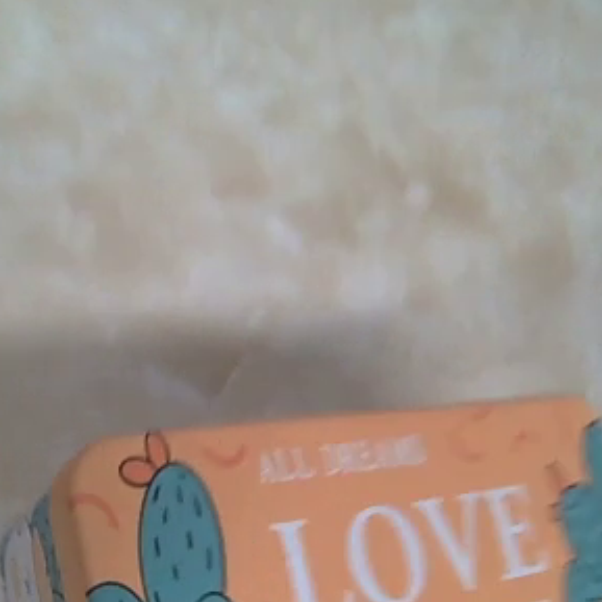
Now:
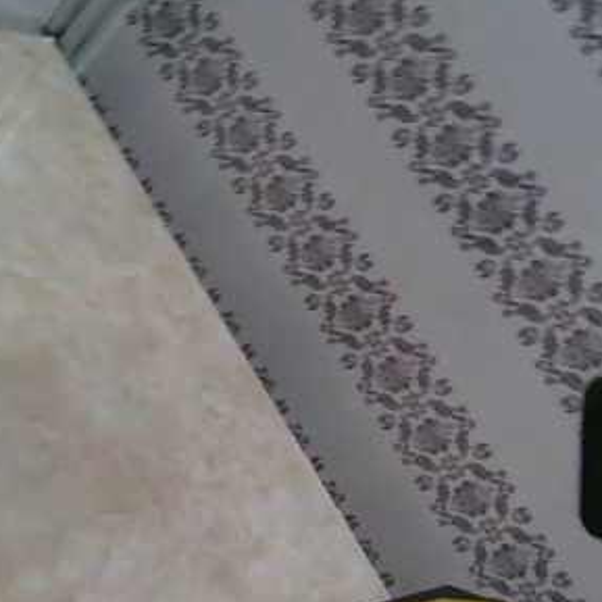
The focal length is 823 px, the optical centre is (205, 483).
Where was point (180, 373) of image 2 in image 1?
out of view
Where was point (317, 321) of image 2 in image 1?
out of view
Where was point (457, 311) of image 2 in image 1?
out of view
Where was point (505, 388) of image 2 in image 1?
out of view
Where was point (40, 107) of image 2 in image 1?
out of view
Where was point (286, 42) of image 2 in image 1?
out of view
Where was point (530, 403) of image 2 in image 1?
out of view
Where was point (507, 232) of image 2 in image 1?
out of view
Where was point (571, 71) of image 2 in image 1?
out of view
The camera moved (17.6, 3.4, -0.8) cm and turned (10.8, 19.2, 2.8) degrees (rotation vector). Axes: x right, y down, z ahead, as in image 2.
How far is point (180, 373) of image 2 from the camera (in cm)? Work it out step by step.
In image 1: out of view, so can't triangulate
Depth by eye ≈ 59.3 cm
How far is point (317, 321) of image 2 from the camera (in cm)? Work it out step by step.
In image 1: out of view, so can't triangulate
Depth by eye ≈ 69.9 cm
